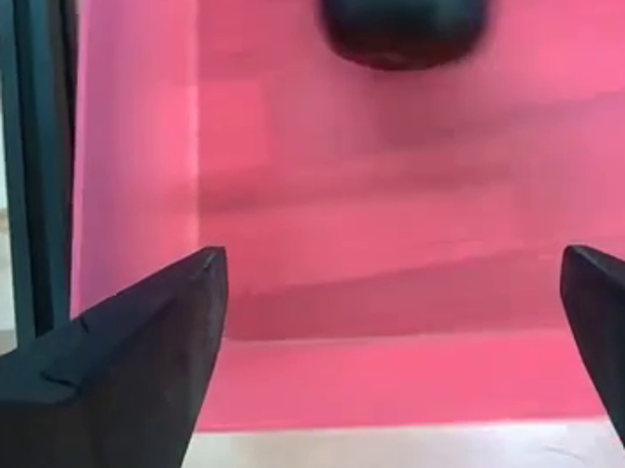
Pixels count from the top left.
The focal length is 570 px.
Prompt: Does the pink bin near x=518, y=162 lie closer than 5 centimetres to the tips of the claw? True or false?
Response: false

